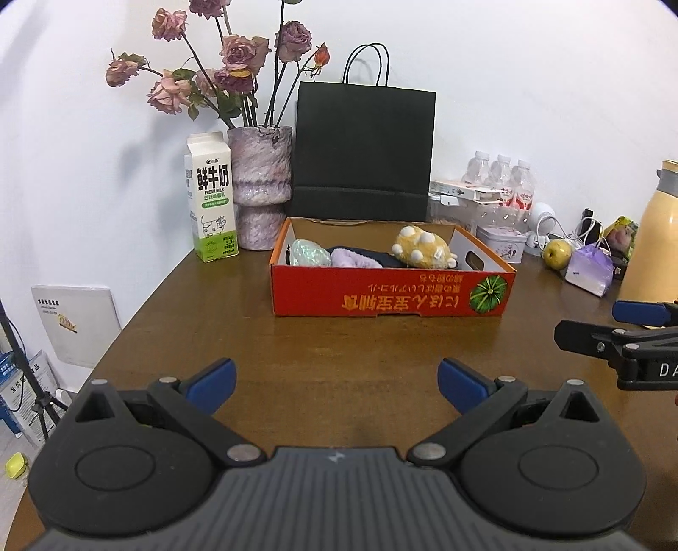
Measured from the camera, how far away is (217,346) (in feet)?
1.107

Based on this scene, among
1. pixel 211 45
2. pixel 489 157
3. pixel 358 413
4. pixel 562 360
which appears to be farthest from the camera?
pixel 489 157

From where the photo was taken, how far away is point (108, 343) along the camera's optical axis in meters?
0.817

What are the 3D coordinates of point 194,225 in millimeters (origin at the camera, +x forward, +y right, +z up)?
(533, -262, 105)

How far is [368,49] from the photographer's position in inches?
21.21

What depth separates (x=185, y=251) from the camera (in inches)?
28.15

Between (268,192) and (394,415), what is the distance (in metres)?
0.439

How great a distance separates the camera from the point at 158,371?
0.950ft

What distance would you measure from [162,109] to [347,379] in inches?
18.49

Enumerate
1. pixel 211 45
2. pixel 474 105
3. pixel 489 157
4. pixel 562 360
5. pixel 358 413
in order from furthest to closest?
pixel 489 157, pixel 474 105, pixel 211 45, pixel 562 360, pixel 358 413

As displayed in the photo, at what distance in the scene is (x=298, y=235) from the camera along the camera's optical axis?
0.580m

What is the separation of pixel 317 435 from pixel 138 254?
28.30 inches

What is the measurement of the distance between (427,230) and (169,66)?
2.242ft

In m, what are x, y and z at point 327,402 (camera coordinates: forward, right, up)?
(0.273, -0.008, -0.108)

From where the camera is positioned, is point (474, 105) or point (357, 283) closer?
point (357, 283)

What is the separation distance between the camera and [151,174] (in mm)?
627

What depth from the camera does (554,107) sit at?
1.904ft

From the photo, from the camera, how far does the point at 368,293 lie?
385 millimetres

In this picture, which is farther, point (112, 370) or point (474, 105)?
point (474, 105)

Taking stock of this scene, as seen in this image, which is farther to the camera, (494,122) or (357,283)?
(494,122)

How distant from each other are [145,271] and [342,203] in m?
0.555

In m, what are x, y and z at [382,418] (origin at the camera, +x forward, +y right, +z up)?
(0.256, 0.039, -0.119)

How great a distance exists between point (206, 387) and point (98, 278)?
89.9cm
